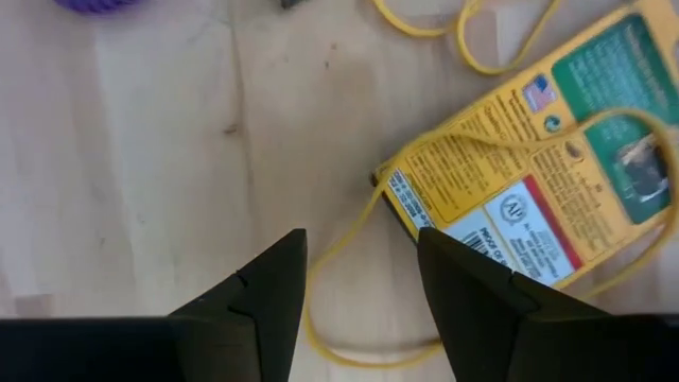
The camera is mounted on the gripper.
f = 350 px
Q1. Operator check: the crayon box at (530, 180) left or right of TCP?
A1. Right

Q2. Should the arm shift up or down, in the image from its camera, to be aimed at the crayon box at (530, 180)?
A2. Up

